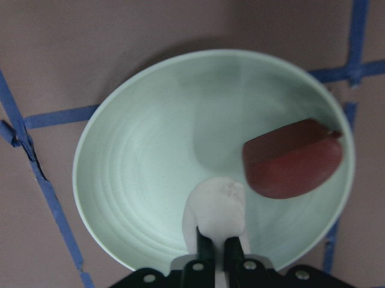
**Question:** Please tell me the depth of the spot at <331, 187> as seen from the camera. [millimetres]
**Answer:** 212

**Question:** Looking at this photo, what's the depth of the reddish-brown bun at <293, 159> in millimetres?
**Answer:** 171

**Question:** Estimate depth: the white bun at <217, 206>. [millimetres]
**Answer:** 154

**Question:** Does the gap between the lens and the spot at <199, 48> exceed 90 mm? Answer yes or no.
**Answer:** yes

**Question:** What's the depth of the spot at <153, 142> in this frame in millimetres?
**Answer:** 204

